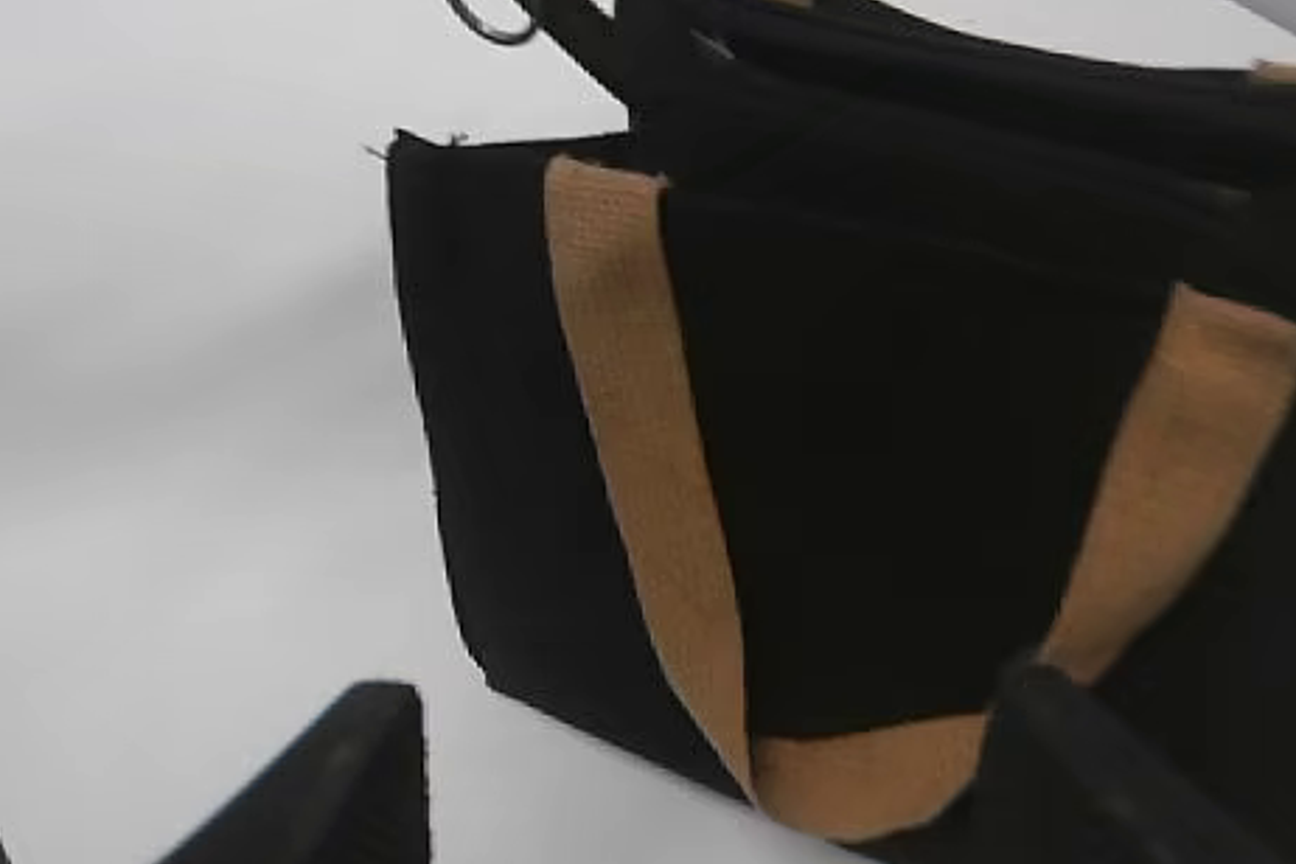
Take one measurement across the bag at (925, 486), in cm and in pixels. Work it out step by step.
Physical size ≈ 17.3 cm
Edge pixels: (854, 842), (1014, 50)
Apparent size = √((1014 − 854)² + (842 − 50)²) = 808 px
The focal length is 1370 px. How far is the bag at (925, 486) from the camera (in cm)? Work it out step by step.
Distance from the camera = focal length × physical size ÷ apparent size = 1370 × 17.3 ÷ 808 = 29.3 cm
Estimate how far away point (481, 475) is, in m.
0.333
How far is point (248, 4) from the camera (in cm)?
61.6
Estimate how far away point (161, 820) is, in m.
0.390
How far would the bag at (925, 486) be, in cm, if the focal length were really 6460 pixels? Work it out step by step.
Distance from the camera = focal length × physical size ÷ apparent size = 6460 × 17.3 ÷ 808 = 138.3 cm
